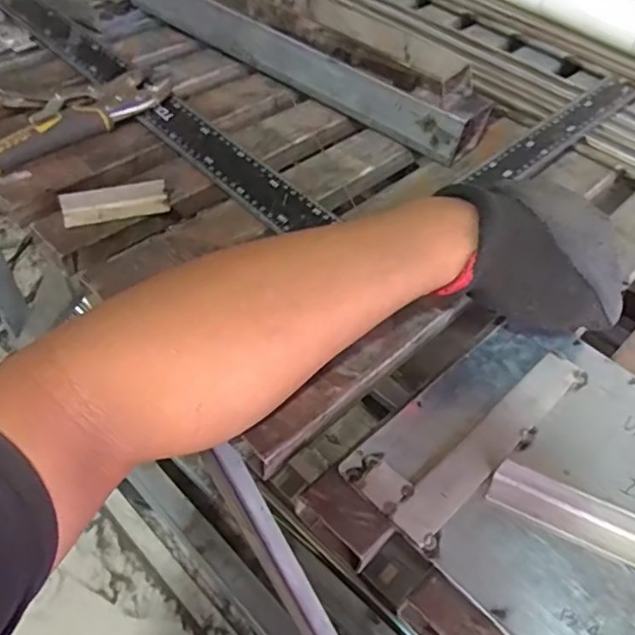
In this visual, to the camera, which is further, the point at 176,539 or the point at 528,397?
the point at 176,539

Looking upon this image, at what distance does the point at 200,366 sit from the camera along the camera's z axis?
0.298 meters

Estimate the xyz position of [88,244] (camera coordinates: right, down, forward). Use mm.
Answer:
(-177, -56, 437)

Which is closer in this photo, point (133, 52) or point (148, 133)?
point (148, 133)

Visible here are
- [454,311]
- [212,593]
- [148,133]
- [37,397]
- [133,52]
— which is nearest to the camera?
[37,397]

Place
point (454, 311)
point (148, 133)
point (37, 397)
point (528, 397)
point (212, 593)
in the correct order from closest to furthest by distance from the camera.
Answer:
point (37, 397)
point (528, 397)
point (454, 311)
point (148, 133)
point (212, 593)

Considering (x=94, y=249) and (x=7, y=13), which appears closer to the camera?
(x=94, y=249)

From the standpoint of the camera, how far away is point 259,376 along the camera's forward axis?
0.307 metres

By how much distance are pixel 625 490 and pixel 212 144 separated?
1.370ft

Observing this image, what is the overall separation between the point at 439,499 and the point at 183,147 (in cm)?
36.9

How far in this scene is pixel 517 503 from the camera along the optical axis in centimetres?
32.5

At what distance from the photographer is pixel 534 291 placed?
0.348 m

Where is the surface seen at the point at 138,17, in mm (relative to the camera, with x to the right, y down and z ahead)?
(-204, -341, 654)

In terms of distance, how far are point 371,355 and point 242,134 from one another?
0.915ft

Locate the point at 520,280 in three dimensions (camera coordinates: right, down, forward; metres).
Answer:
(0.120, -0.021, 0.345)

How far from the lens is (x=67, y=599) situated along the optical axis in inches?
41.01

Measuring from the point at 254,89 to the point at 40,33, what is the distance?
0.235m

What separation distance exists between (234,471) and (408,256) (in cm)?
34.2

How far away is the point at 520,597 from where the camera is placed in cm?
29.2

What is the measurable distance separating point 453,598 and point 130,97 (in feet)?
1.576

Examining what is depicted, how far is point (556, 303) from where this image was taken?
0.351 m

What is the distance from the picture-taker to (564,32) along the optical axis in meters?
0.690

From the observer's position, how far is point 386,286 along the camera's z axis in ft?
1.065
